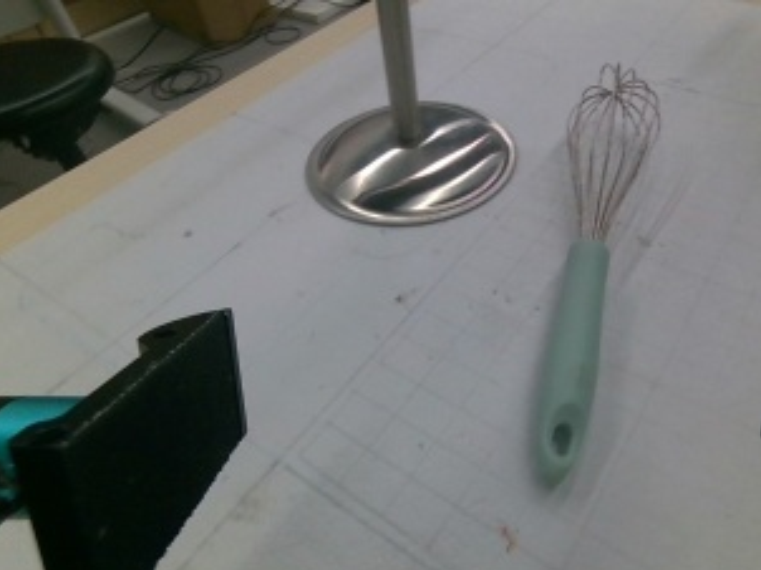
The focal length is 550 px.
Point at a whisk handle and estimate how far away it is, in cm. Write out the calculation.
Position in the image: (573, 349)
Opposite edges: (544, 356), (598, 366)
Size in the image = √((598 - 544)² + (366 - 356)²) = 55 px
Physical size ≈ 2.5 cm
Depth = focal length × physical size / size in the image = 550 × 2.5 / 55 = 25.0 cm
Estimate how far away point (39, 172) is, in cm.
157.8
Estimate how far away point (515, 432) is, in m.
0.246
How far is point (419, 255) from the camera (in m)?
0.326
